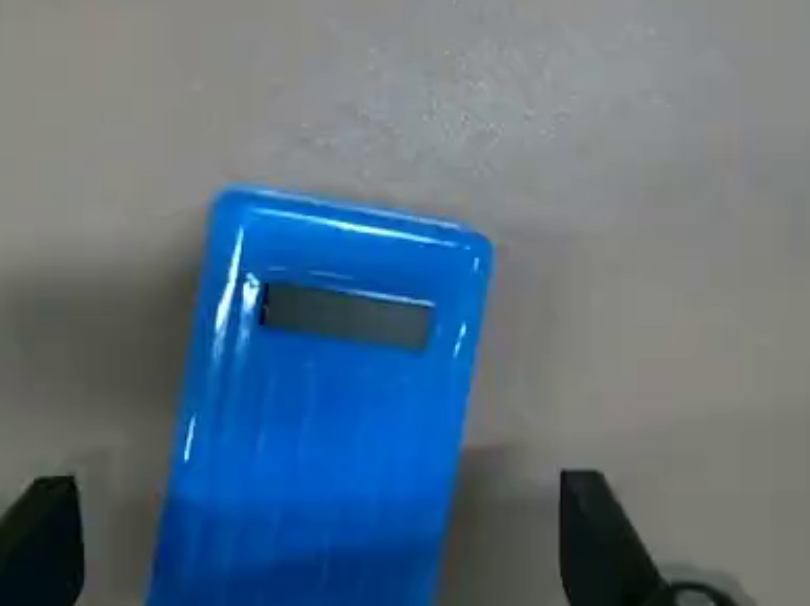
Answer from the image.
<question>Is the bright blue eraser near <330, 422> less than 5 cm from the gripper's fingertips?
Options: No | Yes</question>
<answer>Yes</answer>
